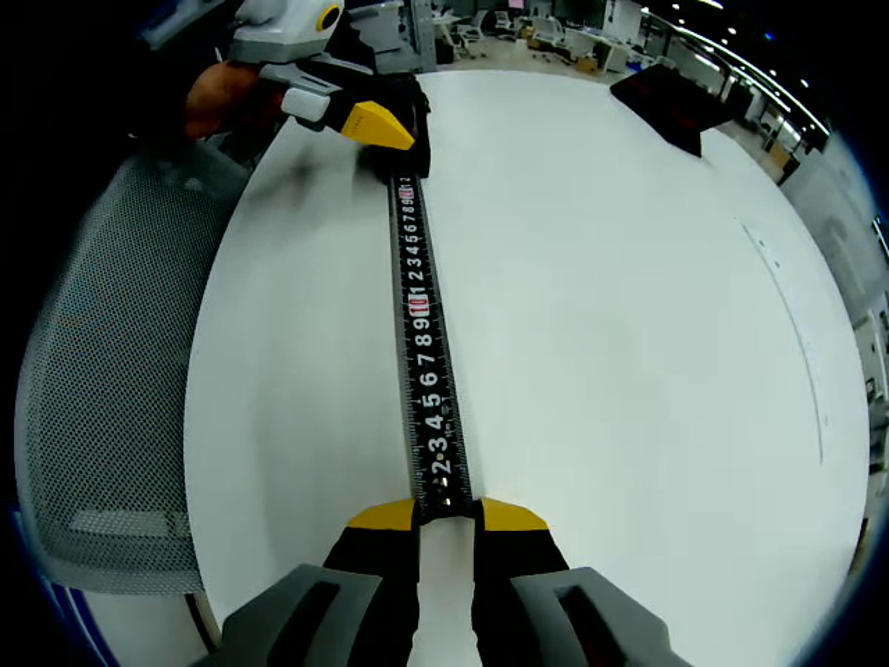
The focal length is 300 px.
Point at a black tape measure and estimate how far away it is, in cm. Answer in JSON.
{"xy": [442, 492], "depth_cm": 10.8}
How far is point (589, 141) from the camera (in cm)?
21.4
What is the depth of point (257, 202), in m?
0.212
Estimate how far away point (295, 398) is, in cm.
14.6
